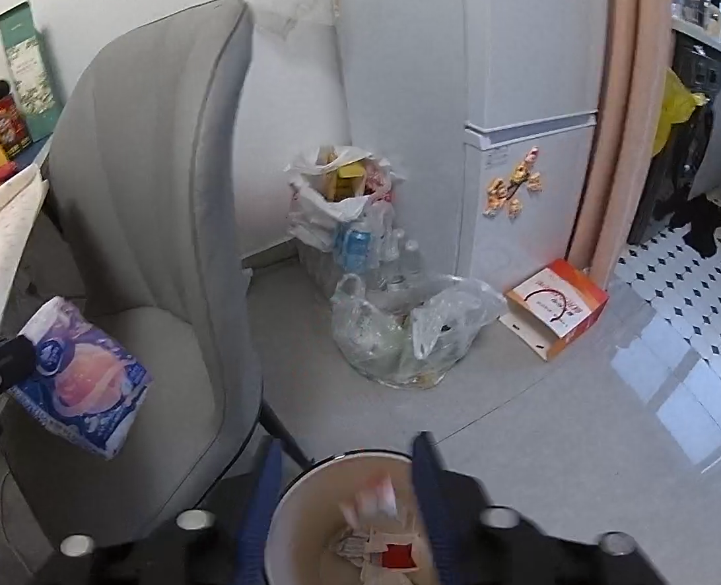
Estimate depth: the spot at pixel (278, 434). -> It's roughly 0.694 m from the lens.
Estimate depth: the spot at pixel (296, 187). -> It's roughly 1.013 m from the lens.
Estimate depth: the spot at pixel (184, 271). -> It's roughly 0.359 m from the lens.
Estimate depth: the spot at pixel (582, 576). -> It's roughly 0.058 m from the lens.
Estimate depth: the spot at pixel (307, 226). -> It's roughly 1.046 m from the lens.
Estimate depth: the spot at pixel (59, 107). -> It's roughly 0.674 m from the lens.
